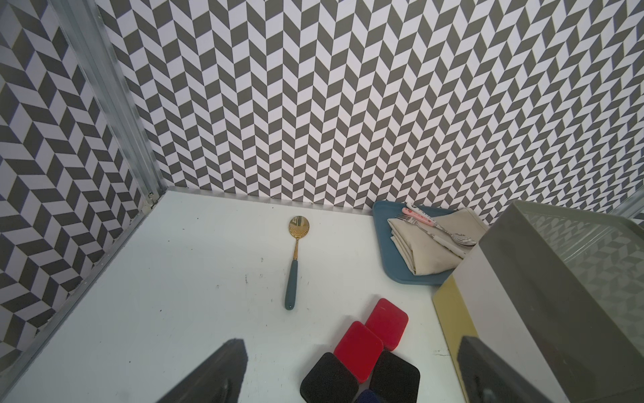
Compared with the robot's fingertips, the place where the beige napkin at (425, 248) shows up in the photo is higher.
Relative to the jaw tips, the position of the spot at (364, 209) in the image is higher.
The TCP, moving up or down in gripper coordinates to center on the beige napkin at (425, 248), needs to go 18.0 cm down.
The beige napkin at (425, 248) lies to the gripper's right.
